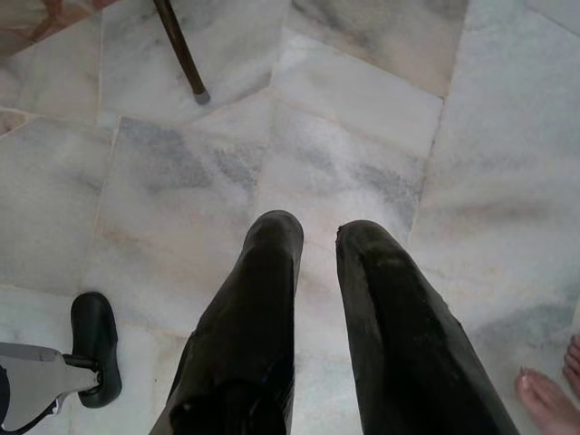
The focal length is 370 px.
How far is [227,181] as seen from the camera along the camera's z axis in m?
0.650

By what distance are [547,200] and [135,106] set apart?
766 mm

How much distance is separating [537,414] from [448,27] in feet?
2.140

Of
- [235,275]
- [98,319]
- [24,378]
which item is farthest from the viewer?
[98,319]

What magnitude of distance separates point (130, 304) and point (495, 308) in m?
0.652

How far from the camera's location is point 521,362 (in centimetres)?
65.7

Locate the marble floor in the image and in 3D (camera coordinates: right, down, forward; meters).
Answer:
[362,127], at (0.133, -0.156, 0.655)

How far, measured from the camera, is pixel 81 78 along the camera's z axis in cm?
64.5

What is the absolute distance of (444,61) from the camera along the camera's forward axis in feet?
2.157

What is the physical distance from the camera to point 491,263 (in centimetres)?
65.7

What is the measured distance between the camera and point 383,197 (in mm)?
654

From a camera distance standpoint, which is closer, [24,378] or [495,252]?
[24,378]

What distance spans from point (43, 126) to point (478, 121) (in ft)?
2.552

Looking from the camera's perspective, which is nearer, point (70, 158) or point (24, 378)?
point (24, 378)

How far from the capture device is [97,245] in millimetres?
642

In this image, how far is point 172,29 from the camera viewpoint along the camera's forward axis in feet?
1.674

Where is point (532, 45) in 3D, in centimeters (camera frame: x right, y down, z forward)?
(44.4, -30.7, 66.1)

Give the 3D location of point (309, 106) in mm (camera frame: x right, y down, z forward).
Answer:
(37, -193, 653)
